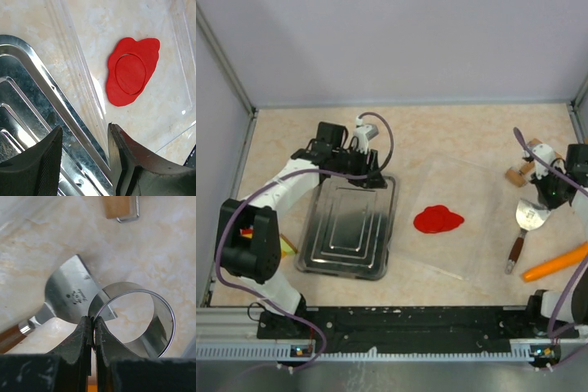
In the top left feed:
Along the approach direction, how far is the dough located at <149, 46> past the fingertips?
20.9 centimetres
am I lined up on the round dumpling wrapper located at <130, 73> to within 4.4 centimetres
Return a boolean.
False
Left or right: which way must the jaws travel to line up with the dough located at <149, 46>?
Right
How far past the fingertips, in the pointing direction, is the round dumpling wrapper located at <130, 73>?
16.0 centimetres
